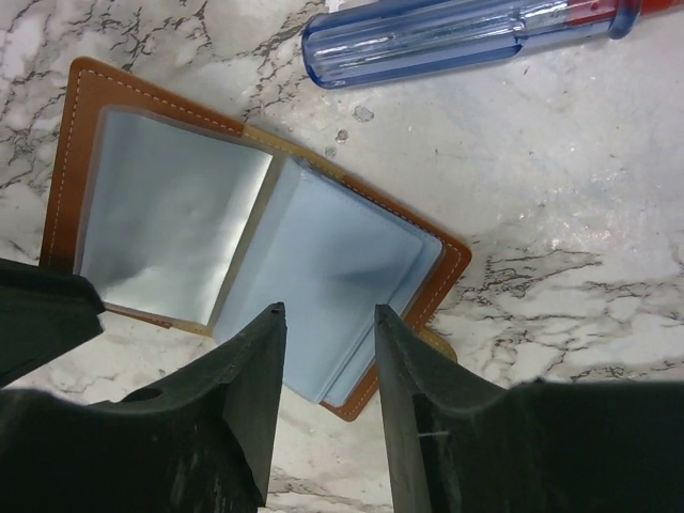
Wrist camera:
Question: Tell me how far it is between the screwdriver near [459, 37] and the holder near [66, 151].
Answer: About 0.141 m

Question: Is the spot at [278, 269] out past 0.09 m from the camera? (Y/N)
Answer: Y

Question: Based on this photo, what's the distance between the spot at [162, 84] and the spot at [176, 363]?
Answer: About 0.141 m

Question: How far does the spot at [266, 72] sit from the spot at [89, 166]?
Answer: About 0.074 m

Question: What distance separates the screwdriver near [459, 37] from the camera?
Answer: About 0.122 m

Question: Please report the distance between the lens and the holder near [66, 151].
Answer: About 0.152 m

